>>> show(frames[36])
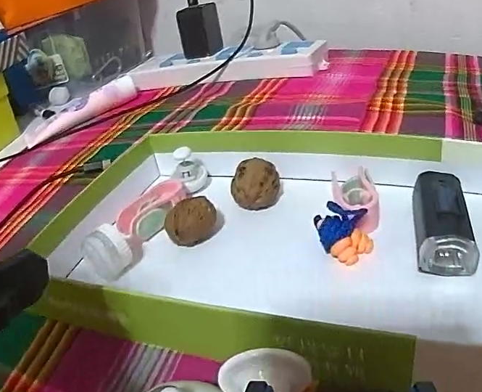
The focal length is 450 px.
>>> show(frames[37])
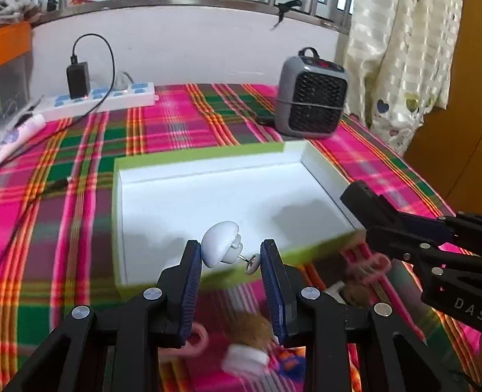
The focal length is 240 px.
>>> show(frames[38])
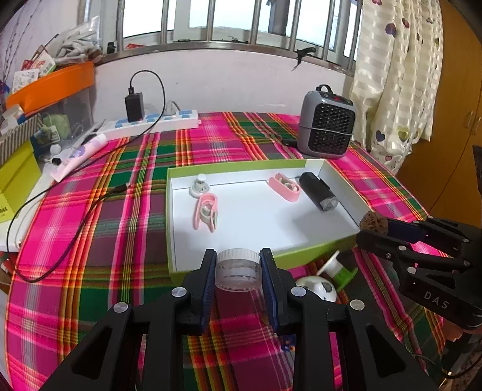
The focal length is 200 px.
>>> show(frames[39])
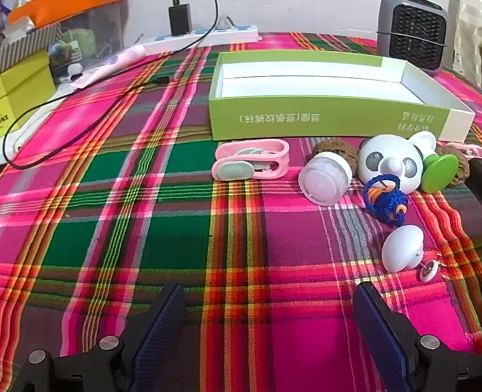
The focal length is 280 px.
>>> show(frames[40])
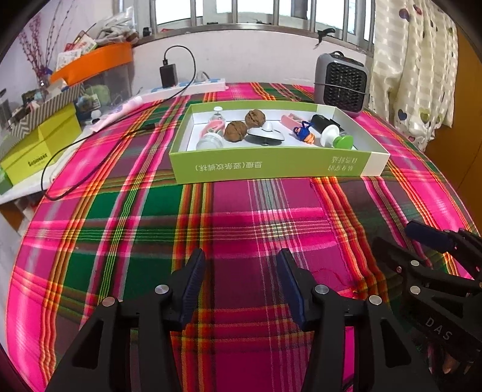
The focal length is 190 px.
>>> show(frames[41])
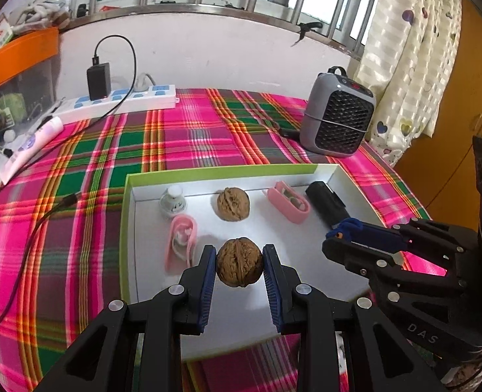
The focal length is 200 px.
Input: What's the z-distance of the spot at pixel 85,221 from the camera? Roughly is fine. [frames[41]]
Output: In camera coordinates, the spot at pixel 85,221 has a depth of 6 inches.
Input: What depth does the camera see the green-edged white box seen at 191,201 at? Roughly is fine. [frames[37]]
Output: The green-edged white box seen at 191,201 is at a depth of 10 inches.
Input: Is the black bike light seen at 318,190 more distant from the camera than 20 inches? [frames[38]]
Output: no
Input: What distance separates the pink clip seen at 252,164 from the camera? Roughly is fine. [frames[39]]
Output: The pink clip seen at 252,164 lies at roughly 7 inches from the camera.
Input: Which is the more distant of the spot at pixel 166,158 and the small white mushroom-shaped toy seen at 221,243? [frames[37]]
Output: Depth comparison of the spot at pixel 166,158 and the small white mushroom-shaped toy seen at 221,243: the farther is the spot at pixel 166,158.
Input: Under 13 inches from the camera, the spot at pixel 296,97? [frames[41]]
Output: no
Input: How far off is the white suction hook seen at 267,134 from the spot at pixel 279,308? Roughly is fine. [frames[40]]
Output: The real-world distance between the spot at pixel 279,308 and the white suction hook seen at 267,134 is approximately 7 inches.
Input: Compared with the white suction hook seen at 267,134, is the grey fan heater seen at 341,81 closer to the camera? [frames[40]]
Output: no
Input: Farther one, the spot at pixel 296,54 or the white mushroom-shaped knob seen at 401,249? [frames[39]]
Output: Out of the spot at pixel 296,54 and the white mushroom-shaped knob seen at 401,249, the one further from the camera is the spot at pixel 296,54.
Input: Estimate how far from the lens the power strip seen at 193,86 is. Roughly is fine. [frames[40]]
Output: The z-distance from the camera to the power strip seen at 193,86 is 16 inches.
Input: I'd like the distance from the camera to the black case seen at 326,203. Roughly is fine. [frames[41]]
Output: Along the camera's viewing axis, the black case seen at 326,203 is 8 inches out.
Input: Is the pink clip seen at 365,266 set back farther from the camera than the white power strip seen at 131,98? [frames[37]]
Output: no
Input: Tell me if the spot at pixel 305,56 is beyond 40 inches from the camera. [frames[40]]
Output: no
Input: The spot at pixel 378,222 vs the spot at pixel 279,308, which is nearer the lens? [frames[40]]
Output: The nearer to the camera, of the spot at pixel 378,222 and the spot at pixel 279,308, is the spot at pixel 279,308.
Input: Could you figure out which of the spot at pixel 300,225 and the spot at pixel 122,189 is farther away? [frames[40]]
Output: Of the spot at pixel 300,225 and the spot at pixel 122,189, the more remote from the camera is the spot at pixel 122,189.
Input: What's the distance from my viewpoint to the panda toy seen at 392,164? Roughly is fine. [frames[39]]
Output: The camera sees the panda toy seen at 392,164 at a depth of 6 inches.
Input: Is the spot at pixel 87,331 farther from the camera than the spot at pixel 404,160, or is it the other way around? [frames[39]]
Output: Between the spot at pixel 87,331 and the spot at pixel 404,160, the object deeper in the scene is the spot at pixel 404,160.
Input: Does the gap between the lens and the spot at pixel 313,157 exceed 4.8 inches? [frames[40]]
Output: yes
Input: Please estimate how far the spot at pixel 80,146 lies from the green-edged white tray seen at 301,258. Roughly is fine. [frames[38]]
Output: The straight-line distance between the spot at pixel 80,146 and the green-edged white tray seen at 301,258 is 21 inches.
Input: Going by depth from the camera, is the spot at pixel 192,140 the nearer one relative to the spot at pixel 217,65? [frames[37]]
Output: yes
